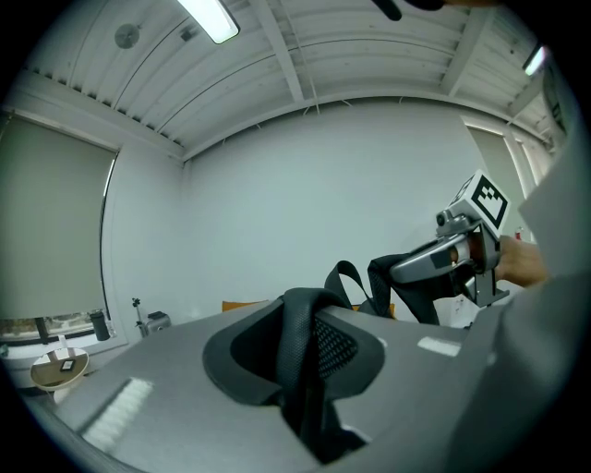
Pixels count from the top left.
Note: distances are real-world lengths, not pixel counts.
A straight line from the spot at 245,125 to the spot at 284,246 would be 1.6 m long.
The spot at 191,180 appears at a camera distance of 1.8 m.
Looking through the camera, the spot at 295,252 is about 1.3 m away.
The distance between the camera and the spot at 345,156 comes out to 1.2 m.
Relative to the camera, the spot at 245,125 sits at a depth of 1.4 m.
